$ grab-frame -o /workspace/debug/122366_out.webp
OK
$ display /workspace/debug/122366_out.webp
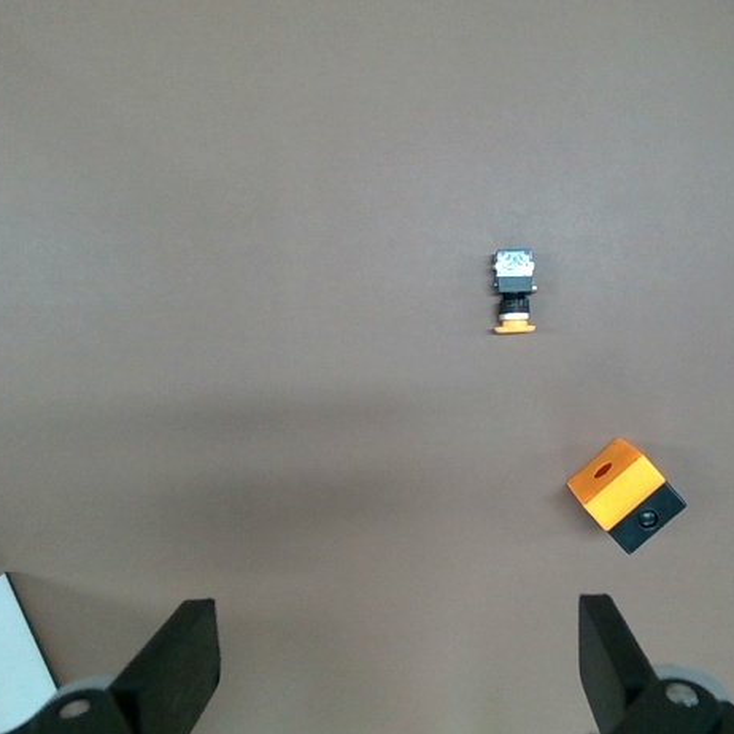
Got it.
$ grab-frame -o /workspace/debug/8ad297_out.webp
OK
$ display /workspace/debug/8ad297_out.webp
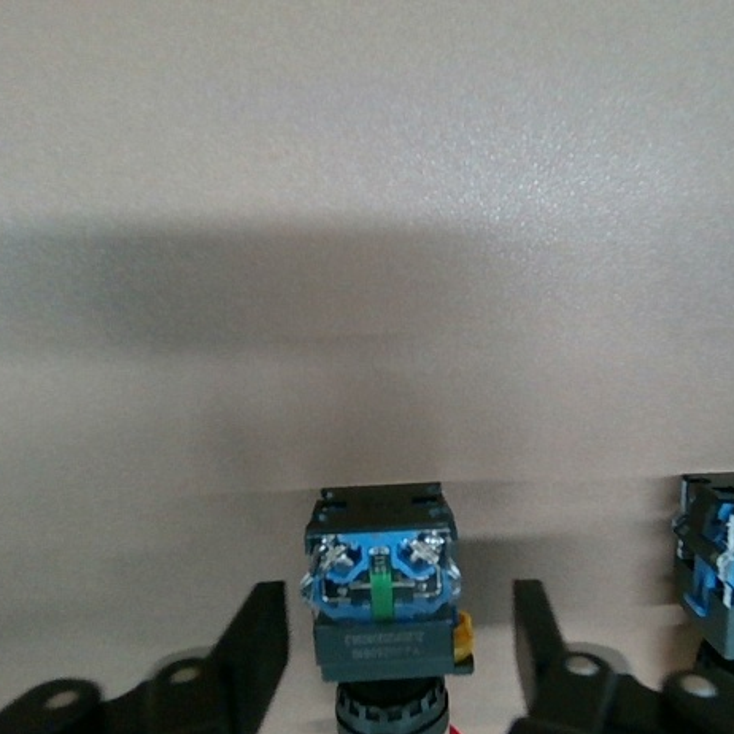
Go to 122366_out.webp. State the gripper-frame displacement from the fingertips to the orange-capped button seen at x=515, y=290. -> 8.6 cm to the right, 9.9 cm up, 42.1 cm forward
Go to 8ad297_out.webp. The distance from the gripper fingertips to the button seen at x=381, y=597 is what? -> 3.2 cm
